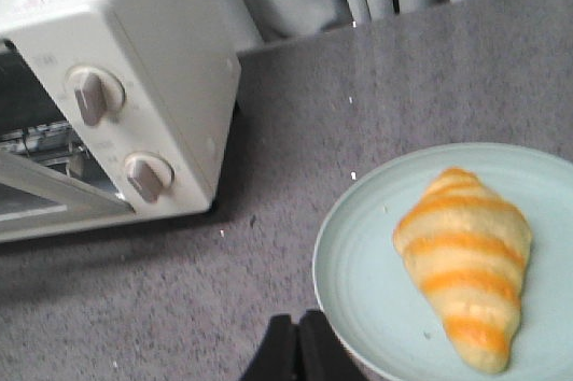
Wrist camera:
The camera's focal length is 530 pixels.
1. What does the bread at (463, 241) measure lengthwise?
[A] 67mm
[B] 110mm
B
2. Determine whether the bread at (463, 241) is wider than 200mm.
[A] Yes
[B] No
B
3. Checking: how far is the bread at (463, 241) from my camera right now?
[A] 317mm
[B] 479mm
A
